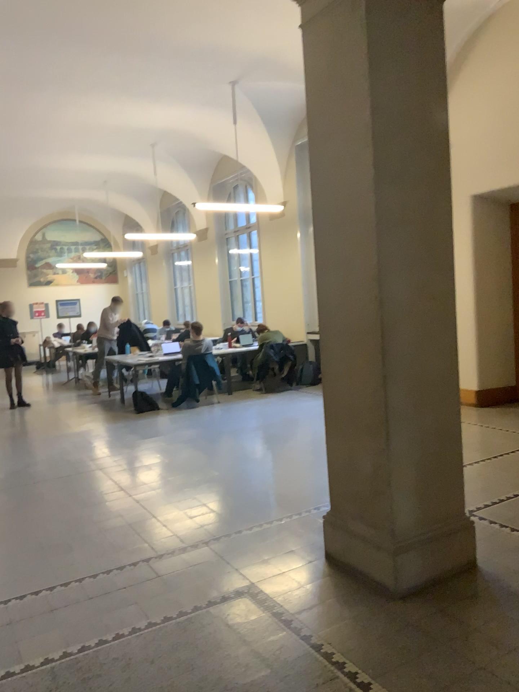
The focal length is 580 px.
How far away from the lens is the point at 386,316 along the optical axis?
2.88 meters

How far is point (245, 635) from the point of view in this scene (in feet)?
8.63

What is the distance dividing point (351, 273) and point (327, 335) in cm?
40

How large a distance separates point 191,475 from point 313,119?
3.08 meters

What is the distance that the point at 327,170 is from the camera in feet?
10.3

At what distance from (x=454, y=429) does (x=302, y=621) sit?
1.27 meters

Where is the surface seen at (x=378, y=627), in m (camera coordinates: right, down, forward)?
(0.55, 1.31, 2.62)

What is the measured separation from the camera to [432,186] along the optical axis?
2939mm

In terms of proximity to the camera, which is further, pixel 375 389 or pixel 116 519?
pixel 116 519

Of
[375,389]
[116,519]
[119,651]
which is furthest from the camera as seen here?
[116,519]

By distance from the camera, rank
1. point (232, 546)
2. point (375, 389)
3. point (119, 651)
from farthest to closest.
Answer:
point (232, 546) → point (375, 389) → point (119, 651)

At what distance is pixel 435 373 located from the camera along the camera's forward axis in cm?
303

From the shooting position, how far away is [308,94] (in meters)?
3.25

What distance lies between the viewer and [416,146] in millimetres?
2871

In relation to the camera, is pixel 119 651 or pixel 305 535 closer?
pixel 119 651

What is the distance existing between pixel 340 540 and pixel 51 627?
1555 millimetres

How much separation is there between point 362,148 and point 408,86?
370 mm

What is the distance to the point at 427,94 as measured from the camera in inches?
114

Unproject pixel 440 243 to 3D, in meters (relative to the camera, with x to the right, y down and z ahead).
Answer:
(0.95, -0.49, 2.99)

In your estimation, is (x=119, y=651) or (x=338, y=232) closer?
(x=119, y=651)

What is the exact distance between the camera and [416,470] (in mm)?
2996

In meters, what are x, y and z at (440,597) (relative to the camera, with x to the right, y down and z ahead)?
(0.90, 1.28, 2.85)

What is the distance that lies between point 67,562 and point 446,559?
7.17ft
